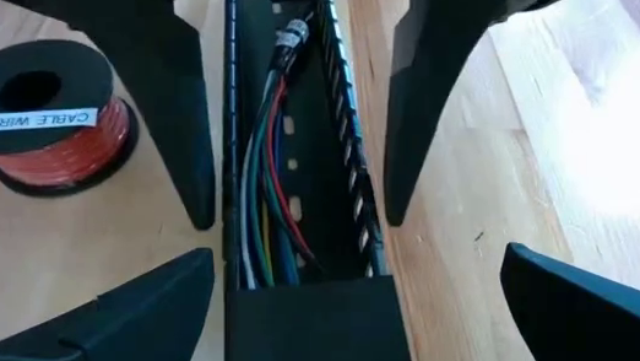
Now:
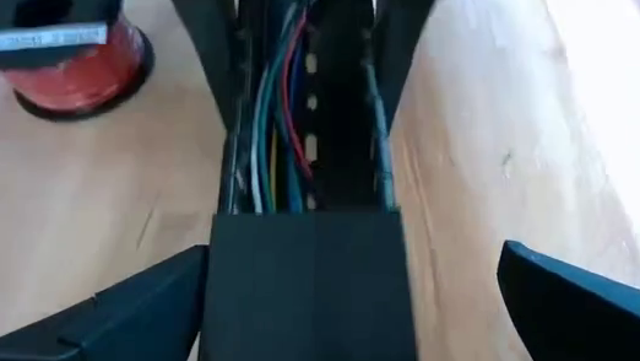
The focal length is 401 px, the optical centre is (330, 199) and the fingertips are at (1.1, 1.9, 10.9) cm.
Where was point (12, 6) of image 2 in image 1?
out of view
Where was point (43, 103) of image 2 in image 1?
[24, 179]
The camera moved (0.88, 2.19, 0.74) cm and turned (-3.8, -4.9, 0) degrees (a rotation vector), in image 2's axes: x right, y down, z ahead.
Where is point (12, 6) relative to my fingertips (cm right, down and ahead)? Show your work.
In image 1: out of view, so can't triangulate
Estimated depth ~ 16.8 cm
Right of the camera ~ -13.5 cm
Down from the camera ~ -8.2 cm
Offset = (right, down, depth) - fingertips = (-13.5, -8.2, 16.8) - (1.1, 1.9, 10.9) = (-14.6, -10.1, 5.9) cm
Between the fingers? no
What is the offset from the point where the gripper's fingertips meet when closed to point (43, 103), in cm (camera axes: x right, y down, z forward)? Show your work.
In image 1: (24, 179)
Lens distortion: small
With the camera's turn undone = (24, 179) rotated by (3.8, 4.9, 0) degrees = (74, 154)
Parallax in y = 154 - 103 = 51 px
Pixels from centre = 154 - 199 = -45 px
Depth = (focal length * move down - pixels from centre * move ahead) / parallax = (401 * 2.19 - (-45) * 0.74) / 51 = (878.19 - (-33.3)) / 51 = 911.49 / 51 = 17.9 cm
Right of the camera ~ -13.0 cm
Down from the camera ~ -4.3 cm
Offset = (right, down, depth) - fingertips = (-13.0, -4.3, 17.9) - (1.1, 1.9, 10.9) = (-14.1, -6.2, 7.0) cm
Between the fingers? no
